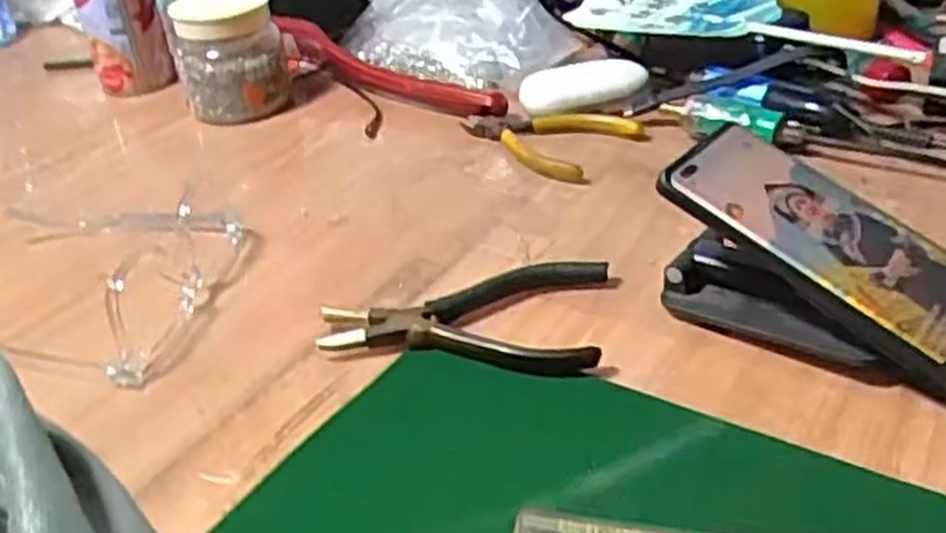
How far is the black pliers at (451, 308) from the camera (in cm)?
45.3
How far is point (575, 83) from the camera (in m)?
0.63
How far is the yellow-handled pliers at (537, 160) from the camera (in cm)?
61.2
